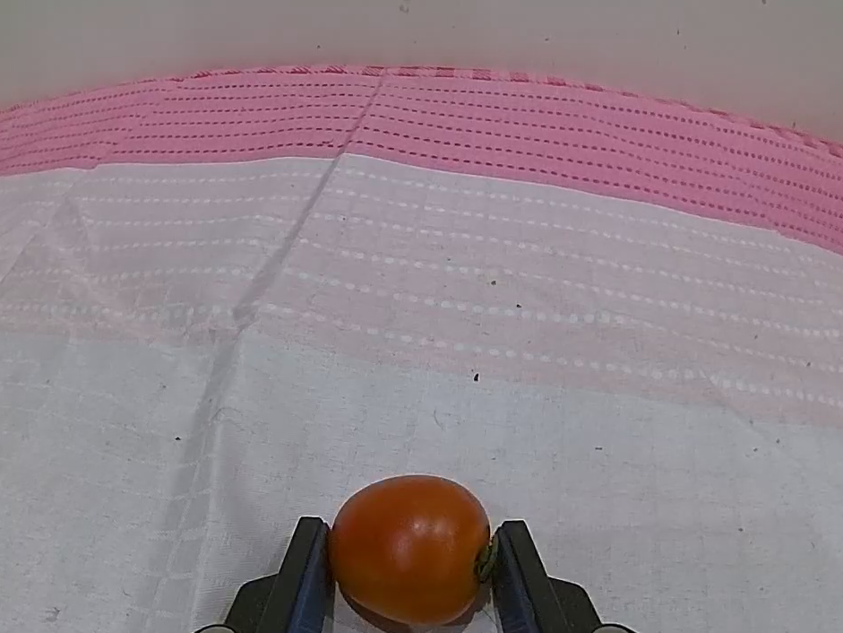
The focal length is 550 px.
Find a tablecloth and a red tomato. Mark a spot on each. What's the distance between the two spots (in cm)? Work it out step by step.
Tablecloth: pixel (322, 342), depth ≈ 16.9 cm
Red tomato: pixel (409, 548), depth ≈ 10.3 cm
Offset in the image plane ≈ 5.3 cm
Depth offset = 16.9 − 10.3 = 6.6 cm
Total distance = √(offset in the image plane² + depth offset²) = √(5.3² + 6.6²) = 8.5 cm
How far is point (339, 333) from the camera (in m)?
0.17
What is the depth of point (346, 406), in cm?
15.4
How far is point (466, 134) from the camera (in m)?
0.27
